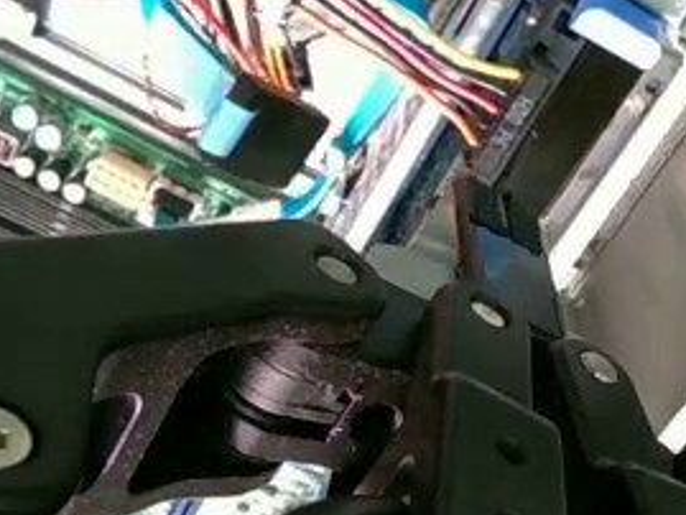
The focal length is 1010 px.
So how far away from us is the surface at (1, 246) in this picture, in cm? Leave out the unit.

9.1

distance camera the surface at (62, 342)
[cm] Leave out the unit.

8.4

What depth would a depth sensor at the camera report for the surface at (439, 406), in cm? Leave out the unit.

9.6

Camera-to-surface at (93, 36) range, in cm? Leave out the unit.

35.3

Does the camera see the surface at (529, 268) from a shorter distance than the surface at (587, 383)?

No.

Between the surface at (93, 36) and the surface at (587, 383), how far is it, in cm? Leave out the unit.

27.2

